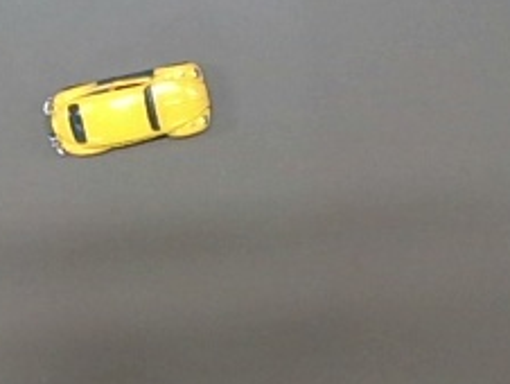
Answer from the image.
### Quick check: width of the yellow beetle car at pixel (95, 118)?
4.5 cm

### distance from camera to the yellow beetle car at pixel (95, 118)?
56.9 cm

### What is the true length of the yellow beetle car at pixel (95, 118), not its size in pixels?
10.8 cm

